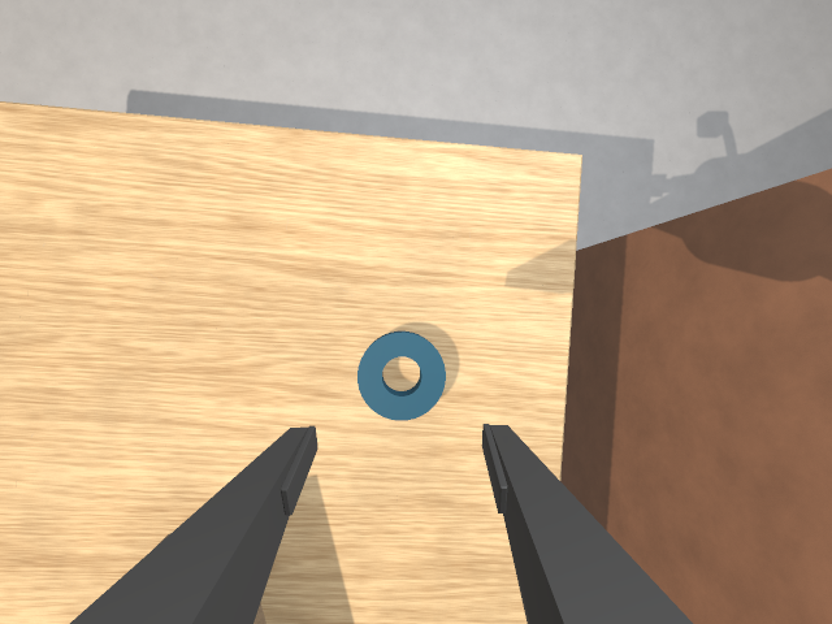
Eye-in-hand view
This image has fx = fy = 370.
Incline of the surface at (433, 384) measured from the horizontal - 0°
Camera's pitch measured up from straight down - 3°
